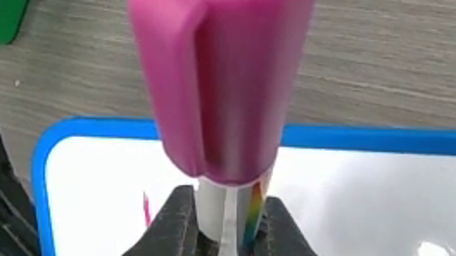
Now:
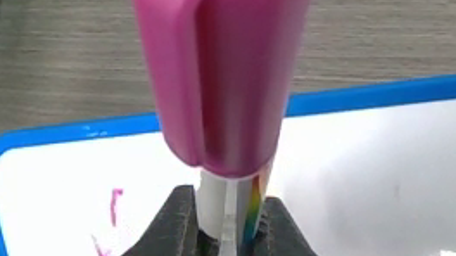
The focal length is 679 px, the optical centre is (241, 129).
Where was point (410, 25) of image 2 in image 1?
out of view
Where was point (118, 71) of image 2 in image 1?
hidden
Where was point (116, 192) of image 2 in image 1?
hidden
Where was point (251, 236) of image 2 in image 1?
on the gripper
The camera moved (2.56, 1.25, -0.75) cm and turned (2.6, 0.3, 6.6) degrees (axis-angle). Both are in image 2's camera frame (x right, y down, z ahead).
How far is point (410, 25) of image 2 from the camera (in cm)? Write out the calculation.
Match in image 1: out of view, so can't triangulate
Depth by eye ≈ 31.7 cm
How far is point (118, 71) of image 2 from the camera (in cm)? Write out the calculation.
Match in image 1: hidden, so can't triangulate
Depth by eye ≈ 39.2 cm
